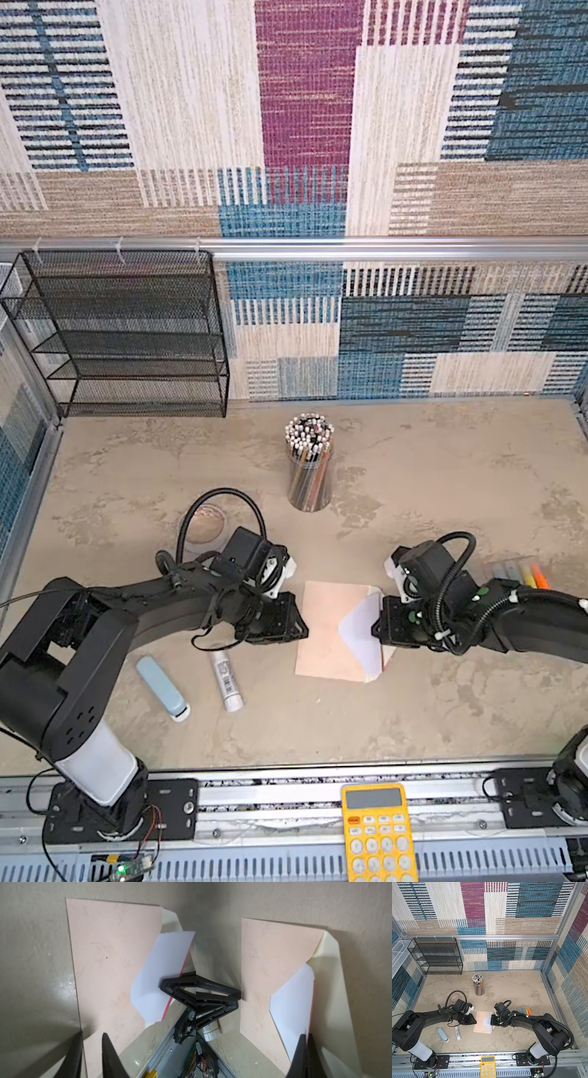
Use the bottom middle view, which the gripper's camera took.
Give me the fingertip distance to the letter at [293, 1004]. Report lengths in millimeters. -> 31
